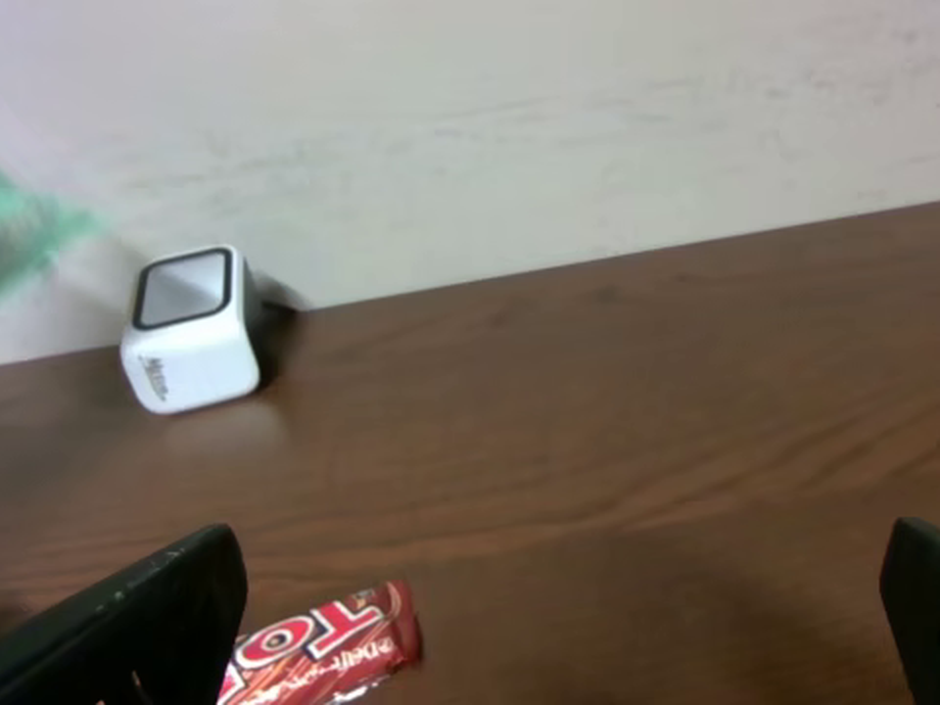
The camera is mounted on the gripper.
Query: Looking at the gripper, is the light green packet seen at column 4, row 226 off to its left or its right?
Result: Left
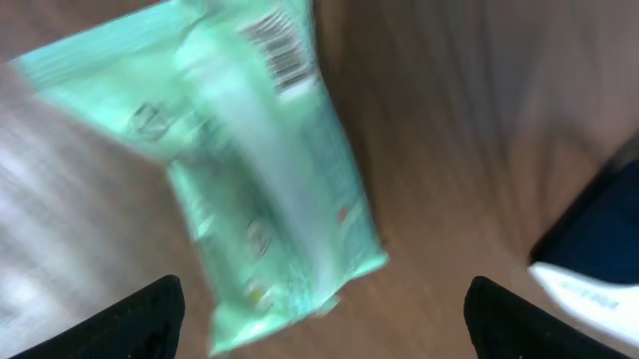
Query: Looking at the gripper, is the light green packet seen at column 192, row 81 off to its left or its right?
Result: Left
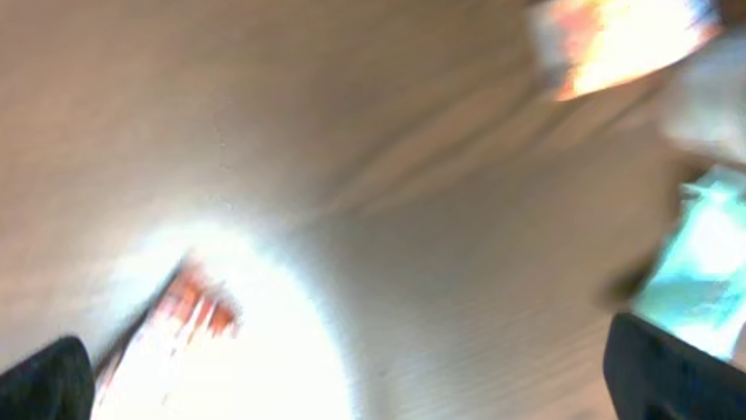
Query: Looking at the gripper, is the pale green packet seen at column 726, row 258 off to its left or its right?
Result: Right
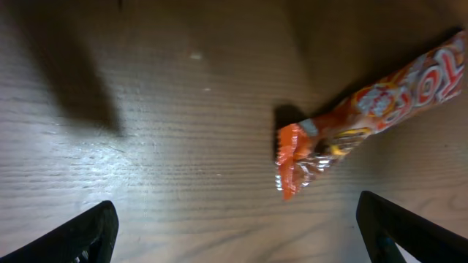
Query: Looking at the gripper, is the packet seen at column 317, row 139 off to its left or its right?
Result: Right
